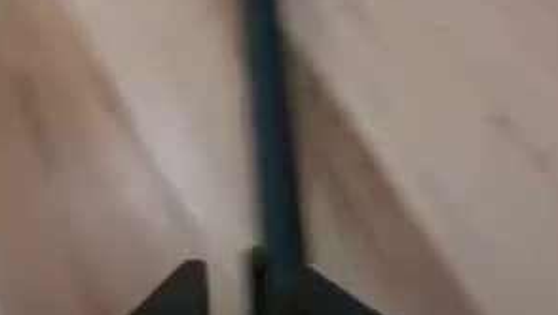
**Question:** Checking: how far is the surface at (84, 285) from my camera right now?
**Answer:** 0.121 meters

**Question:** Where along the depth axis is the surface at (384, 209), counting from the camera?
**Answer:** 0.137 meters

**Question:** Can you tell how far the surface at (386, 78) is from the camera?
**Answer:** 0.149 meters

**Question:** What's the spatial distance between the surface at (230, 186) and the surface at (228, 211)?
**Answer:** 0.006 meters

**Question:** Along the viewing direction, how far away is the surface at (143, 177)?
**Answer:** 0.131 meters

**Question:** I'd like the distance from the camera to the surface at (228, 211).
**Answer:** 0.131 meters

